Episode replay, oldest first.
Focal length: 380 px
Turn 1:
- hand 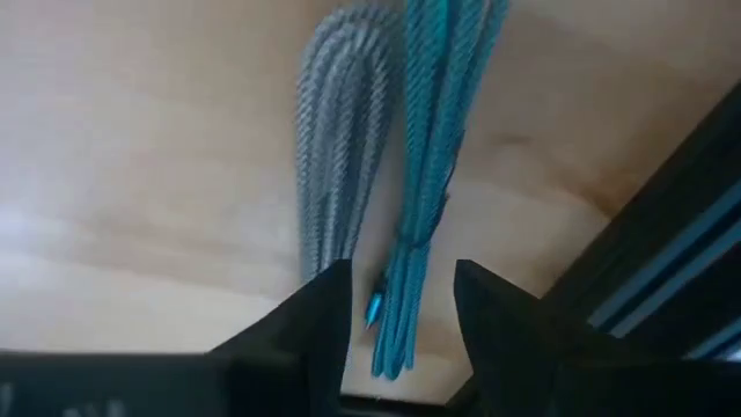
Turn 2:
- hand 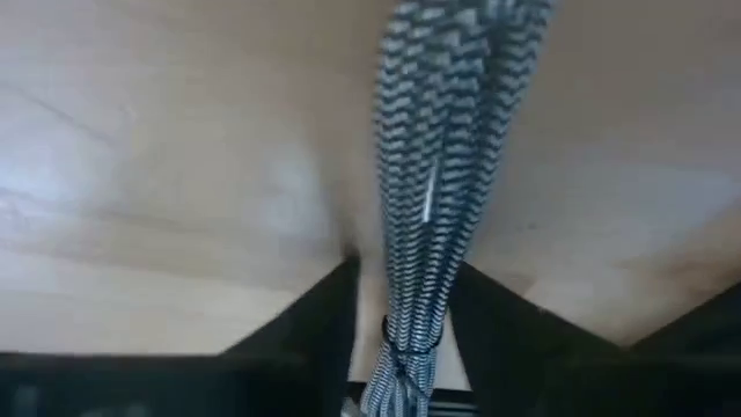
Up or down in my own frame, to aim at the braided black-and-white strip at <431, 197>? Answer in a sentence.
It has to go up to point at the braided black-and-white strip at <431, 197>.
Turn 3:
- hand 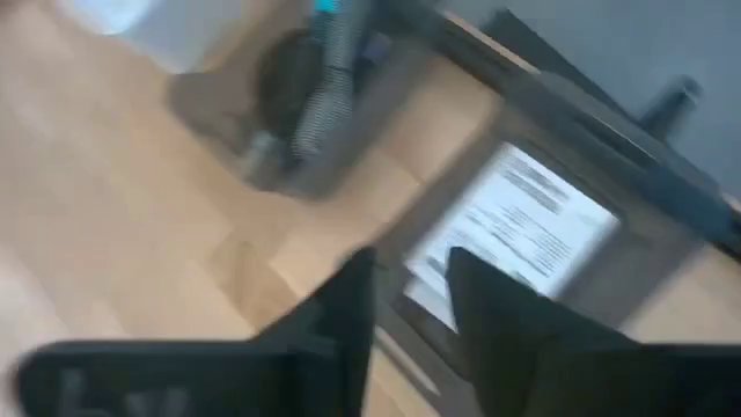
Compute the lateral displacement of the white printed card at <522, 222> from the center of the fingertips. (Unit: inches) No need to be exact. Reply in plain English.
3 inches right to line up with the white printed card at <522, 222>.
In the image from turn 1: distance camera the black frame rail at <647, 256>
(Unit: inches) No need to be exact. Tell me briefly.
5 inches or so.
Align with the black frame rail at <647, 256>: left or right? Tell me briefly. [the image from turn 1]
Right.
